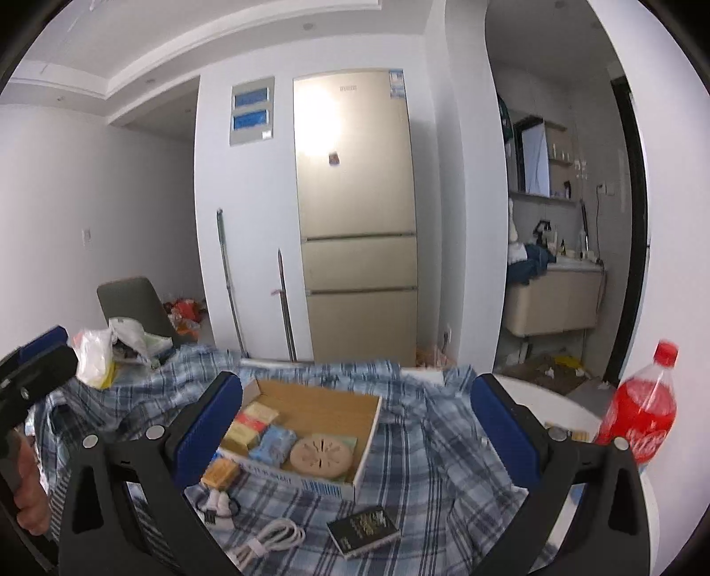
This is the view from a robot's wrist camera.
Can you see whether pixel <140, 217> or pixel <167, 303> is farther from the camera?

Pixel <167, 303>

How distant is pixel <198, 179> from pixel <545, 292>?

2.34 meters

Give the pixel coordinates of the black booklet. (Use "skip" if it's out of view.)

<364, 530>

